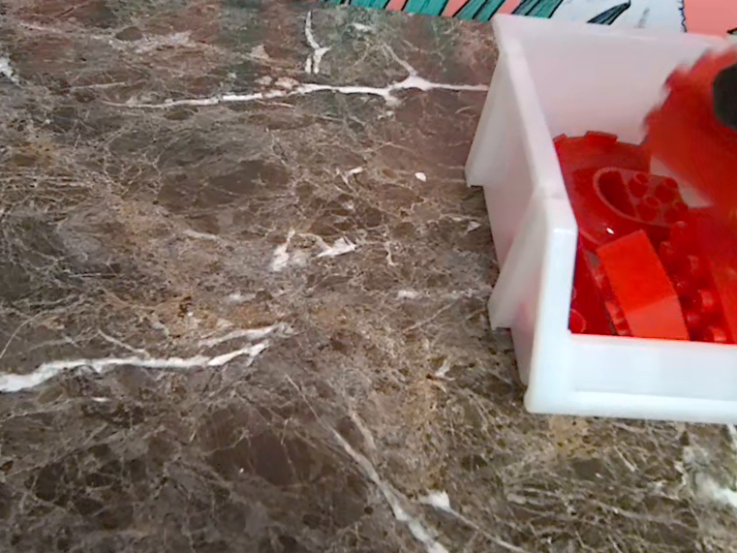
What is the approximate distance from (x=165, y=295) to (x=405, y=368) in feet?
0.37

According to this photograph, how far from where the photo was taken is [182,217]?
32.4cm

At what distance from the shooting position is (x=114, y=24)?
418 mm

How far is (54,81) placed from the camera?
37.5 cm

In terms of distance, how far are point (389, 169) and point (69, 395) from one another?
19.9 centimetres

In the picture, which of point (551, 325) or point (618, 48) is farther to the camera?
point (618, 48)

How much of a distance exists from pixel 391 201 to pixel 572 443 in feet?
0.48

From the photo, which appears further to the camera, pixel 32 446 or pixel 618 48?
pixel 618 48

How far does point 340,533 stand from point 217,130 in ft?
0.73

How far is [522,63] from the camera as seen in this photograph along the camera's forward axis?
0.31m

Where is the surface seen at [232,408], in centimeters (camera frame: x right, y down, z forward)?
(-5.6, 4.9, 26.4)

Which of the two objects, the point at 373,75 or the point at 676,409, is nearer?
the point at 676,409

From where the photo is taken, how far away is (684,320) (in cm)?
26.8

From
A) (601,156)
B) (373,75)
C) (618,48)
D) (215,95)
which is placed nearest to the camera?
(618,48)

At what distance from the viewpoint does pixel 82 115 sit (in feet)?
1.18

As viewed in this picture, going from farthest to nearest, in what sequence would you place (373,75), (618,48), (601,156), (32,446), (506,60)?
1. (373,75)
2. (601,156)
3. (618,48)
4. (506,60)
5. (32,446)

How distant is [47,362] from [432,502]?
16.4 centimetres

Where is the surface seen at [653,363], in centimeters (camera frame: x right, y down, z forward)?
(10.7, 3.0, 25.5)

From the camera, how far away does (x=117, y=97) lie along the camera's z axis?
0.37 metres

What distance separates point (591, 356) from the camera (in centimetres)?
25.2

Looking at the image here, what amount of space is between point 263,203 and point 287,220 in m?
0.02

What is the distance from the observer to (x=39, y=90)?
36.8 centimetres

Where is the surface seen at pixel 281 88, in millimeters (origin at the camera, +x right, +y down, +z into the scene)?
(-55, -110, 400)
